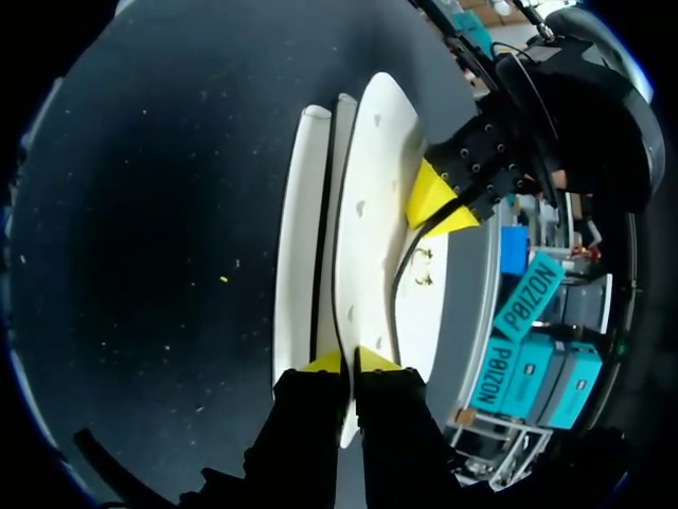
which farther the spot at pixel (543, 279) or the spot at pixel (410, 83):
The spot at pixel (543, 279)
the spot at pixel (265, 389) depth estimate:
11 centimeters
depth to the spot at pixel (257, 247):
11 centimeters
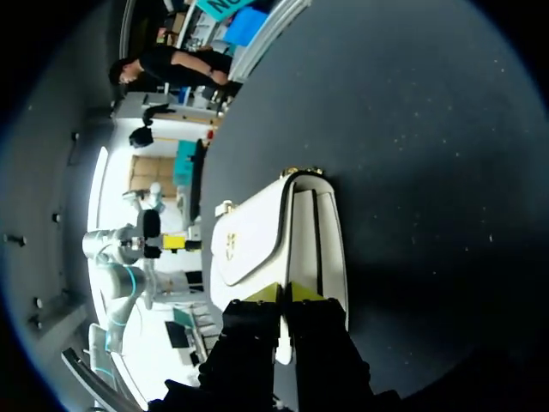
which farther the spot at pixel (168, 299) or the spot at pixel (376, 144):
The spot at pixel (168, 299)
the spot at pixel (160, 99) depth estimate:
244 centimeters
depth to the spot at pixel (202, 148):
134 centimeters
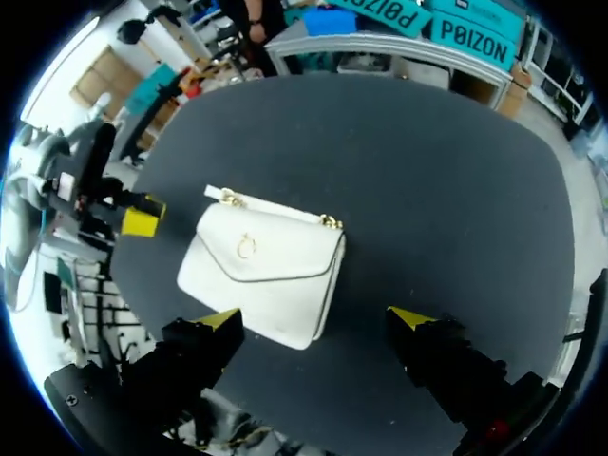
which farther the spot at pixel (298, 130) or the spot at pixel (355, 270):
The spot at pixel (298, 130)
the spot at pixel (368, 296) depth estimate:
23 centimeters
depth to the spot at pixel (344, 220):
26 centimeters
